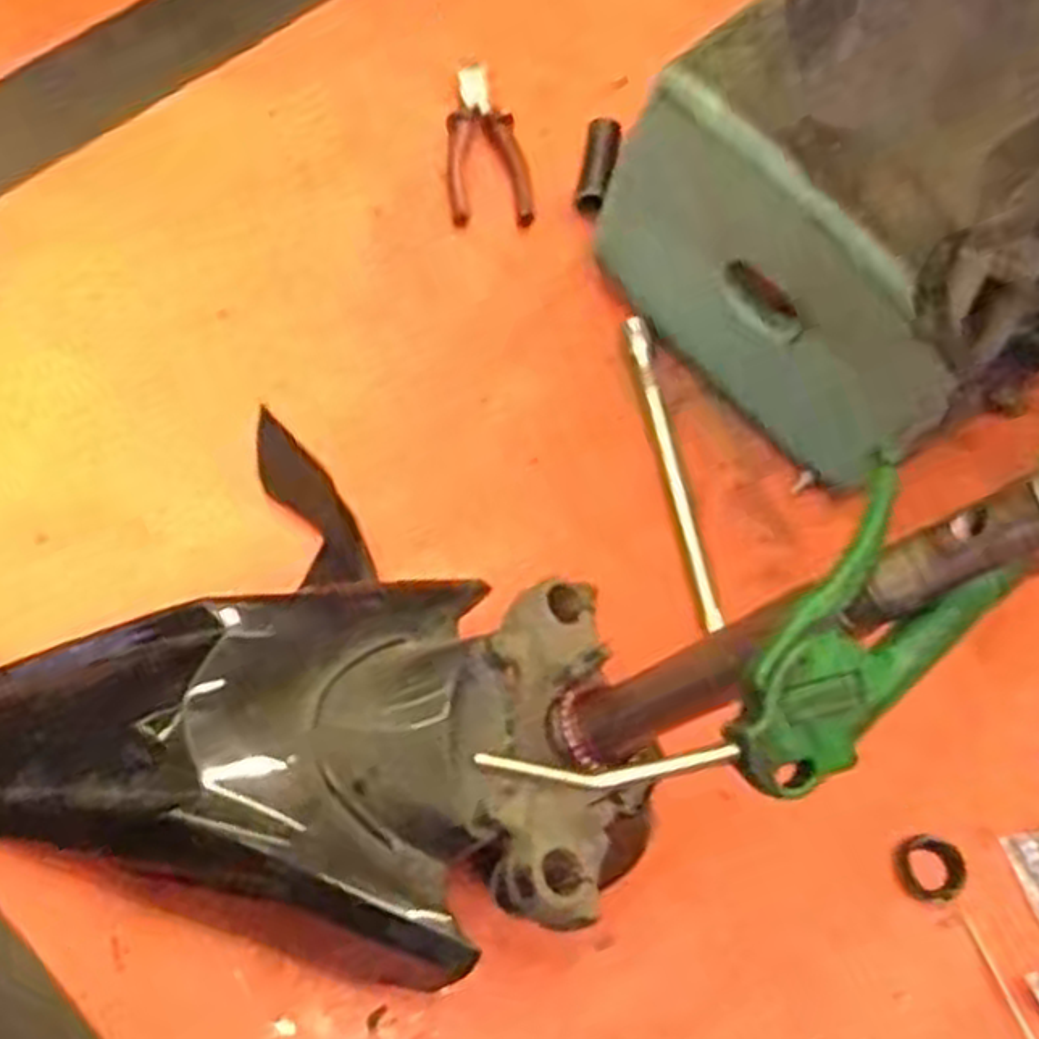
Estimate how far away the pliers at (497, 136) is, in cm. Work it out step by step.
Opposite edges: (464, 67), (526, 230)
Real size across the line of sight ~ 13.4 cm
Apparent size = sqrt((526 - 464)**2 + (230 - 67)**2) = 174 px
Focal length ~ 1120 px
Distance = focal length * real size / apparent size = 1120 * 13.4 / 174 = 86.3 cm
